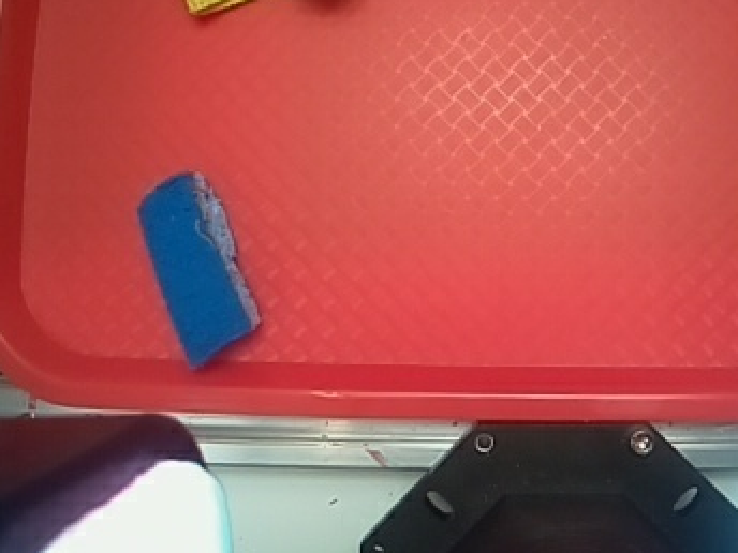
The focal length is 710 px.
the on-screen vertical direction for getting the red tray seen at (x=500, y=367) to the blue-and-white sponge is up
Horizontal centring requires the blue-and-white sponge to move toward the right.
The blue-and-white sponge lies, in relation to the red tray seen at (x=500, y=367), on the left side of it in the image.
